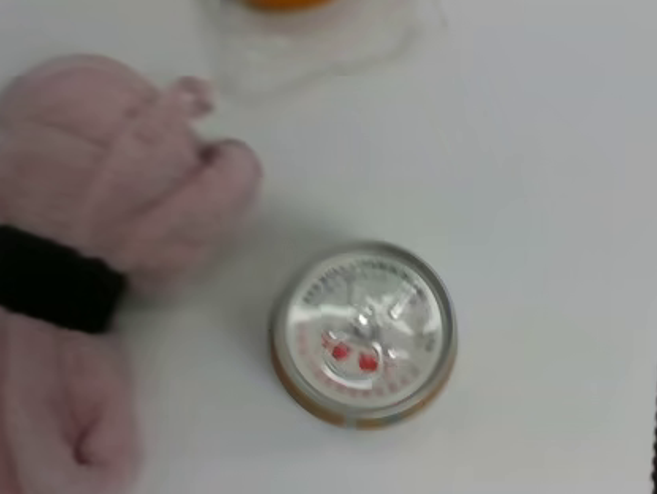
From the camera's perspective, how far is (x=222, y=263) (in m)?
0.384

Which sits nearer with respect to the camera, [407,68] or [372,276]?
[372,276]

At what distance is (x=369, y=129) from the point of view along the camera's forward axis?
39.9cm

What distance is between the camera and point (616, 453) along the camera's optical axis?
1.165 ft

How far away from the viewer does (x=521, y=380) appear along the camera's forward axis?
36.5cm

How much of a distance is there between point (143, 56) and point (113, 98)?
78mm

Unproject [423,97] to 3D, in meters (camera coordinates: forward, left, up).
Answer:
(0.402, -0.040, 0.063)

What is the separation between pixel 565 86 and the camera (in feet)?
1.313

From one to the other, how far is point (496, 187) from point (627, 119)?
61 mm

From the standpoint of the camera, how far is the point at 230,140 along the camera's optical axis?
0.369 meters

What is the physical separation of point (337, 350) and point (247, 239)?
0.090 meters

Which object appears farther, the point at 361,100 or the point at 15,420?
the point at 361,100

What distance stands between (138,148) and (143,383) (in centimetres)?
9.9

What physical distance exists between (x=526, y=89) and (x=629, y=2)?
0.059 metres

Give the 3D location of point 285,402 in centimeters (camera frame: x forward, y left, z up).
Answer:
(36.6, 1.6, -6.0)

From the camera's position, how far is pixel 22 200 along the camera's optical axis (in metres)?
0.319

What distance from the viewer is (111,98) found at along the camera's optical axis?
341mm

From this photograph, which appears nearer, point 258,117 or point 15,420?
point 15,420

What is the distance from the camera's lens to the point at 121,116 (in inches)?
13.26

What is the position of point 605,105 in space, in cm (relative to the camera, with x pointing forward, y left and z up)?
(39.7, -11.4, 5.8)

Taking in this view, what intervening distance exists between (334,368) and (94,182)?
10.1 cm
